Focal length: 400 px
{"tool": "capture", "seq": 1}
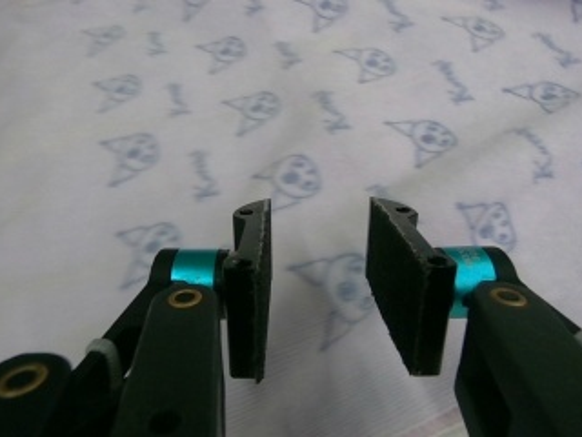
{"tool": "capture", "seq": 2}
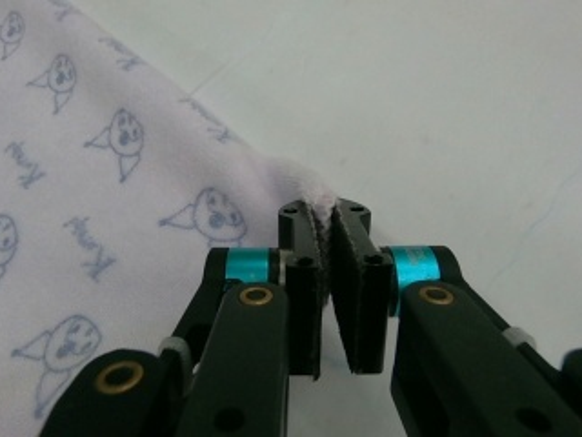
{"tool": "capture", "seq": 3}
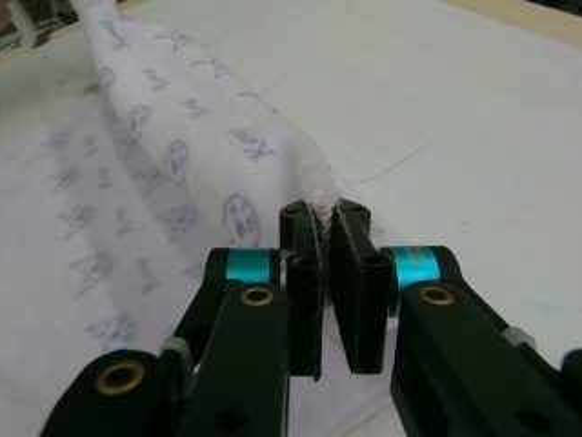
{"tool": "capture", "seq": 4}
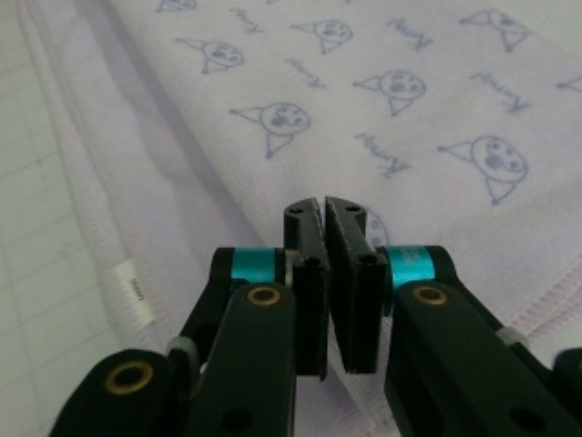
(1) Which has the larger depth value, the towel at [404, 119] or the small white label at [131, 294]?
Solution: the towel
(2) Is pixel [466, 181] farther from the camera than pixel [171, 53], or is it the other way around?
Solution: pixel [171, 53]
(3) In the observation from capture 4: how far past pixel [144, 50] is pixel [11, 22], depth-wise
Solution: approx. 3.4 centimetres
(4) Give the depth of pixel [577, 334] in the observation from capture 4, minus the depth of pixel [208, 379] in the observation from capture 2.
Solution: 7.4 centimetres
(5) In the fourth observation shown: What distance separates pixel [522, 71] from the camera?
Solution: approx. 19.3 centimetres
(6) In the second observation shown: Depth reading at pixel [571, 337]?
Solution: approx. 10.5 centimetres
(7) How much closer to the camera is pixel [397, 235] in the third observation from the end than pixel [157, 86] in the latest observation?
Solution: 8.2 centimetres
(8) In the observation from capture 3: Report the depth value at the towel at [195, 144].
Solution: approx. 17.6 centimetres
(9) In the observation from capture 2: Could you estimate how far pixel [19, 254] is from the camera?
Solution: approx. 14.0 centimetres
